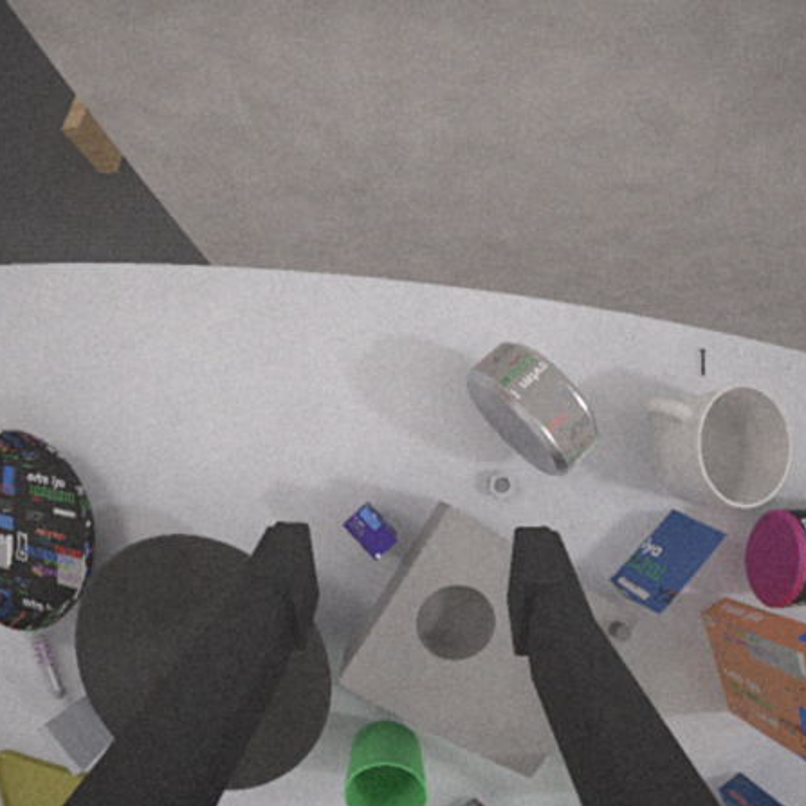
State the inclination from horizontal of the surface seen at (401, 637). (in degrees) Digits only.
0
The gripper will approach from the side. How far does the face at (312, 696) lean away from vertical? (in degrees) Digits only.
46
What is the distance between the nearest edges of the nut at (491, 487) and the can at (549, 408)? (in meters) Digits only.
0.015
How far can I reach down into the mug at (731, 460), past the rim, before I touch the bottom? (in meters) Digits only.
0.061
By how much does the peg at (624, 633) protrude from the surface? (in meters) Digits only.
0.012
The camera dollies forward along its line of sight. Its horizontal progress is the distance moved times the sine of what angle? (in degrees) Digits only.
8
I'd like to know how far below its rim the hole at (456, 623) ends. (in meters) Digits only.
0.026
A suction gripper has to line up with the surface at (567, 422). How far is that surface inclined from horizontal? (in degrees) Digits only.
21
